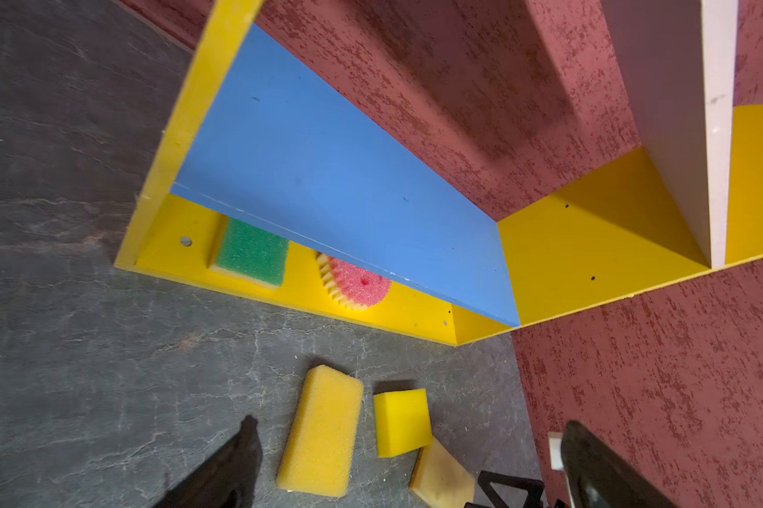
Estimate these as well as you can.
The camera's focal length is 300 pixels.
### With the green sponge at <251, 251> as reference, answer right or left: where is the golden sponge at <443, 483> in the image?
right

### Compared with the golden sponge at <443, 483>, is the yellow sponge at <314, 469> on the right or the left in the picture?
left

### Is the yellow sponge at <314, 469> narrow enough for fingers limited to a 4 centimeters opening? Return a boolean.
false

